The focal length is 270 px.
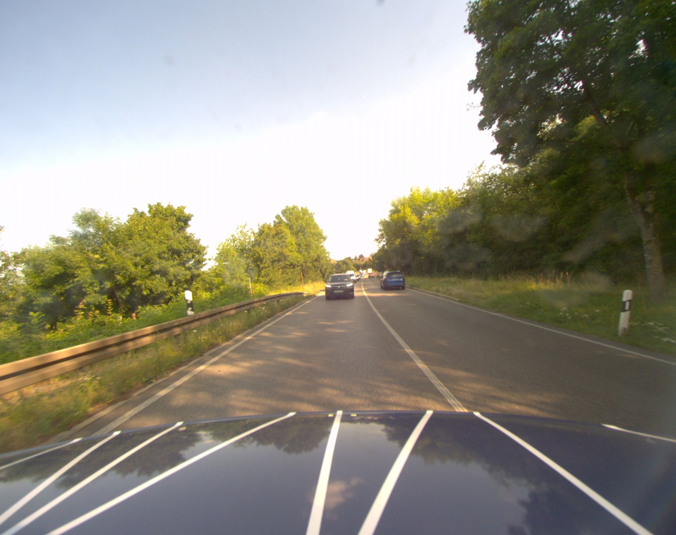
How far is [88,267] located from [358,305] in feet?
47.3

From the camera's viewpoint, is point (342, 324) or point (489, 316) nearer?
point (342, 324)

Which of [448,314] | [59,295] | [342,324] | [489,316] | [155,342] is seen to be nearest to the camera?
[155,342]

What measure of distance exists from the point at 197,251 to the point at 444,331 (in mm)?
18663

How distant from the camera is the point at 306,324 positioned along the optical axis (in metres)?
9.02

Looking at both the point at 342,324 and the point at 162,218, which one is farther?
the point at 162,218

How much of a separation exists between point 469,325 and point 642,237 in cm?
639

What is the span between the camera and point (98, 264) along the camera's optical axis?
47.9 ft

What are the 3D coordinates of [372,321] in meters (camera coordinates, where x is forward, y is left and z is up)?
(9.15, -1.21, -1.88)

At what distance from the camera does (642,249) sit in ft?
27.9

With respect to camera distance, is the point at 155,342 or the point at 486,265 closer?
the point at 155,342

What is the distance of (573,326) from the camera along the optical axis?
708cm

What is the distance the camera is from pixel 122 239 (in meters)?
15.1

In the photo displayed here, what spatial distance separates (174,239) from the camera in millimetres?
19130

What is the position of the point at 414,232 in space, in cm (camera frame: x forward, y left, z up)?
(4176, -1201, 541)

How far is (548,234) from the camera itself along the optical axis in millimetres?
23511

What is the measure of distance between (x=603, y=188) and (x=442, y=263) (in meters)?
27.6

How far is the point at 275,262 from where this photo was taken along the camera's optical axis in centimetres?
3792

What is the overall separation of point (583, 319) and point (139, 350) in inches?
434

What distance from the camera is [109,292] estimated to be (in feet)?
53.2

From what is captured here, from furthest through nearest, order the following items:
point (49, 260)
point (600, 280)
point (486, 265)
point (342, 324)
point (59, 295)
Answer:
point (486, 265) → point (600, 280) → point (59, 295) → point (49, 260) → point (342, 324)

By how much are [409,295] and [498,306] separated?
726 cm

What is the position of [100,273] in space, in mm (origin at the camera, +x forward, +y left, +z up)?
(13857, 12273, -303)
